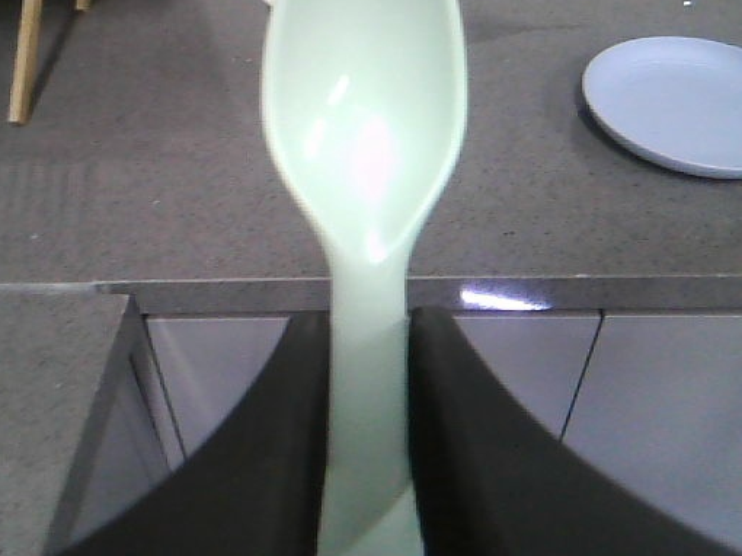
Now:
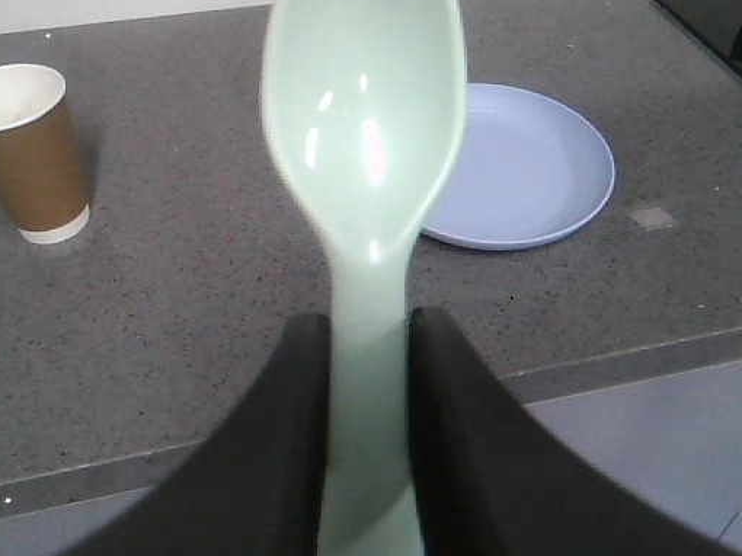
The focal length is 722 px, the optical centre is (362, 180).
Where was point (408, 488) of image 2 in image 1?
moved
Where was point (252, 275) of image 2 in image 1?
[481, 166]
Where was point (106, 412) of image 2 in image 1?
hidden
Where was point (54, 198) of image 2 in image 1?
hidden
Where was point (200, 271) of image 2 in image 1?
hidden
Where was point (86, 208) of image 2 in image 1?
hidden
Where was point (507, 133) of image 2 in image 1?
[718, 85]
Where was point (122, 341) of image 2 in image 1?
hidden
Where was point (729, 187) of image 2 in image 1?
out of view
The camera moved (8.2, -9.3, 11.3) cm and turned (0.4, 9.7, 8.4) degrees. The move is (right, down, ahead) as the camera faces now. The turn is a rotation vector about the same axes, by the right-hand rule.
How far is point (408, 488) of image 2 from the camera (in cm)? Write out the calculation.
In image 1: it moved, so can't triangulate
Estimated depth ≈ 14.3 cm
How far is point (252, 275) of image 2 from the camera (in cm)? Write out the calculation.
In image 1: (481, 166)
Lens distortion: small
Without the rotation = (481, 166) rotated by (-0.4, -9.7, -8.4) degrees = (355, 163)
Parallax in y = 163 - 275 = -112 px
Pixels from centre = 163 - 180 = -17 px
Depth = (focal length · move down - pixels from centre · move ahead) / parallax = (722 · (-9.3) - (-17) · 11.3) / (-112) = (-6714.6 - (-192.1)) / (-112) = -6522.5 / (-112) = 58.2 cm
